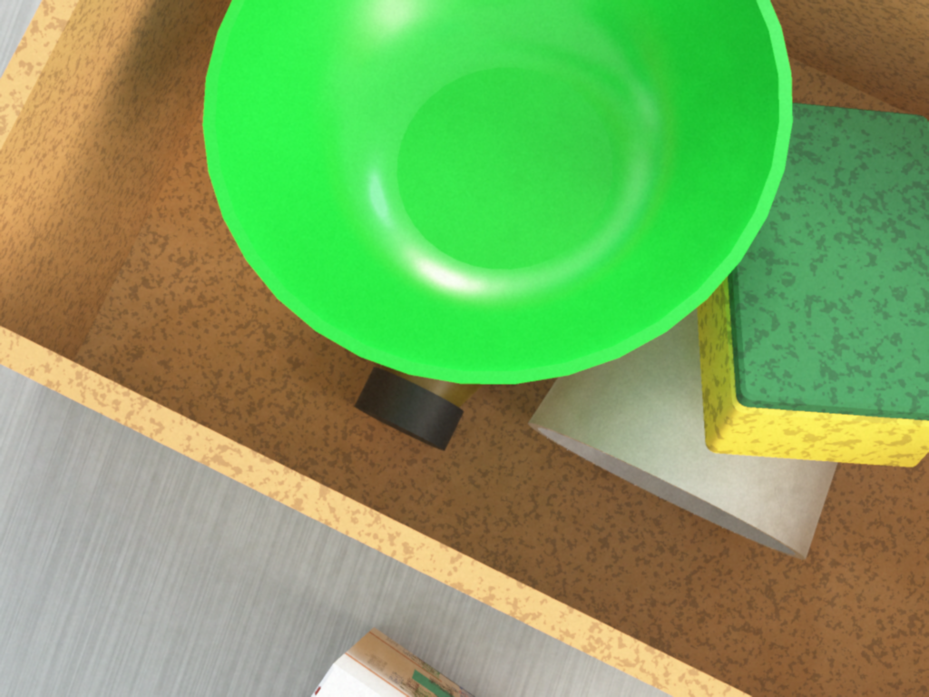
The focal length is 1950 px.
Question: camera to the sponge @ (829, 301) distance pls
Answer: About 47.3 cm from the camera.

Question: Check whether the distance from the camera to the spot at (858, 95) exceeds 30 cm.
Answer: Yes.

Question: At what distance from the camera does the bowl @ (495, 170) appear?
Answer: 50.8 cm.

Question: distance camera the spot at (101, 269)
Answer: Roughly 58.0 cm from the viewpoint.

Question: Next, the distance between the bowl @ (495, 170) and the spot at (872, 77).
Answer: Just about 14.9 cm.

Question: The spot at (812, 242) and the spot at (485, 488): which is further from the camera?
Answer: Probably the spot at (485, 488).

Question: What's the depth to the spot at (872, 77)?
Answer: Maybe 59.5 cm.

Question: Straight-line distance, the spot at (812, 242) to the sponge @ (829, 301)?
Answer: Approximately 1.7 cm.

